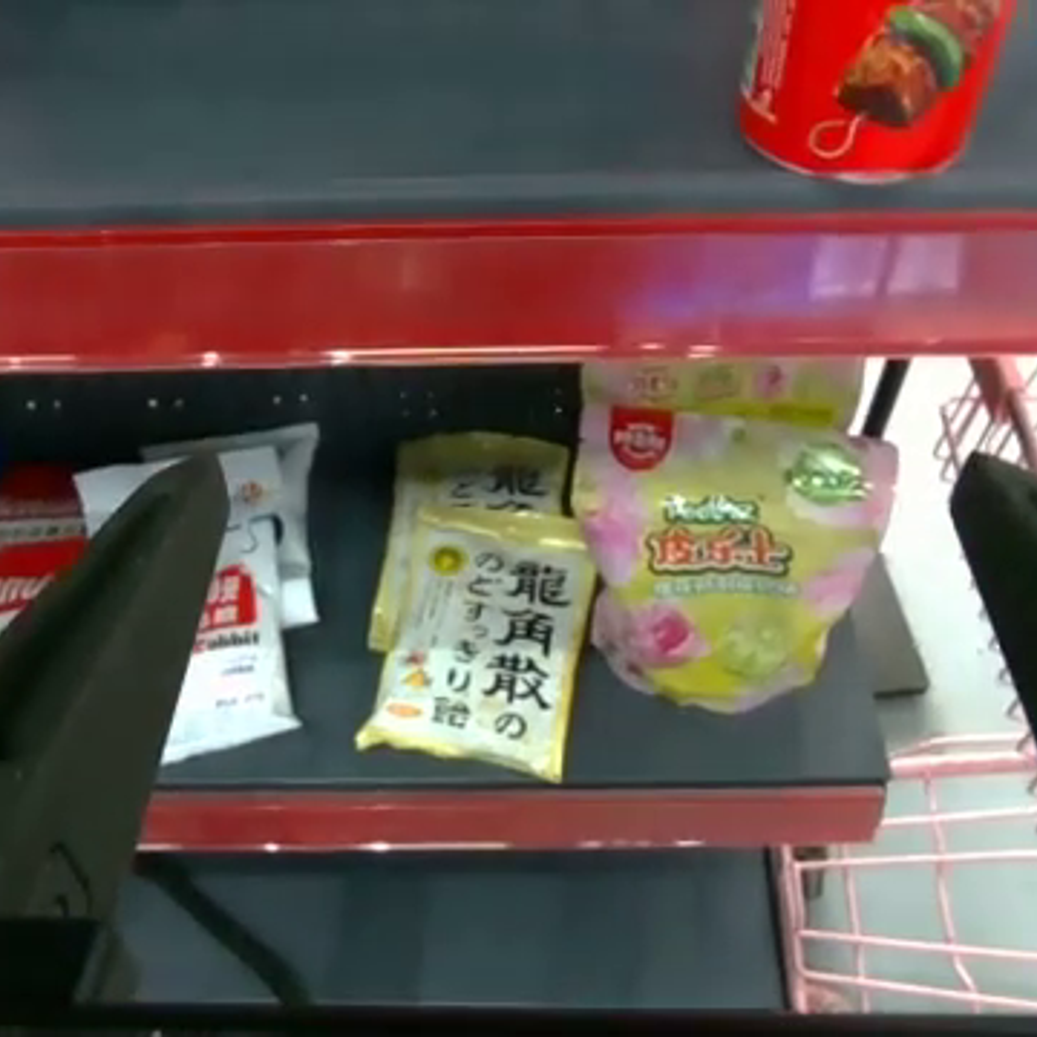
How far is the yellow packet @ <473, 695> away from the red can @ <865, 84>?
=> 442 mm
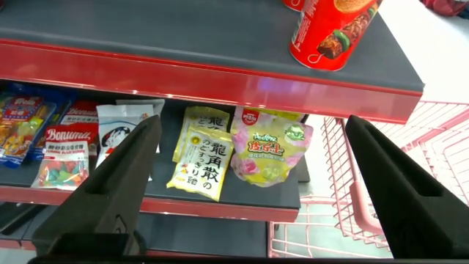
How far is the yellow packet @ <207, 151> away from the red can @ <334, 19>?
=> 473 mm
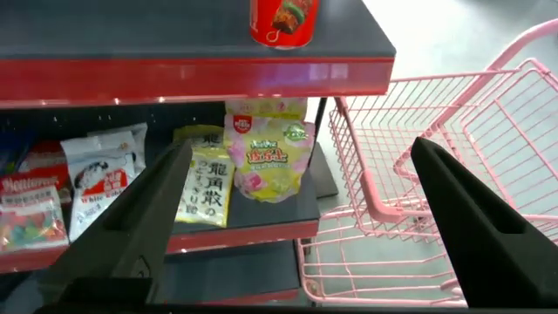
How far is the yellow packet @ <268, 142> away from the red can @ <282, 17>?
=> 304 mm
